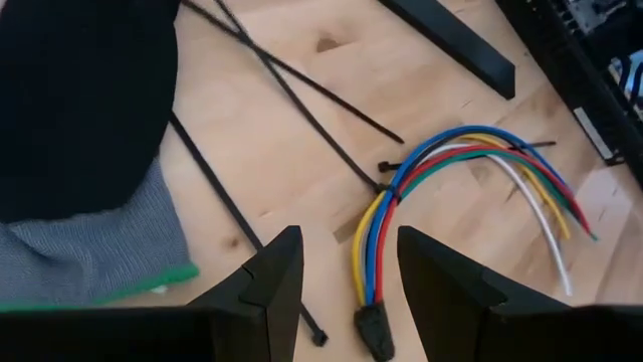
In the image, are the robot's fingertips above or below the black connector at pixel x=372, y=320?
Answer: above
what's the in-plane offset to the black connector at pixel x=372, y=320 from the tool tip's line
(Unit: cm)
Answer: right 2.1 / down 9.9
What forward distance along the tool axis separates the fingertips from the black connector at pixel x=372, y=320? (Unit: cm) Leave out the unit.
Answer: 7.2
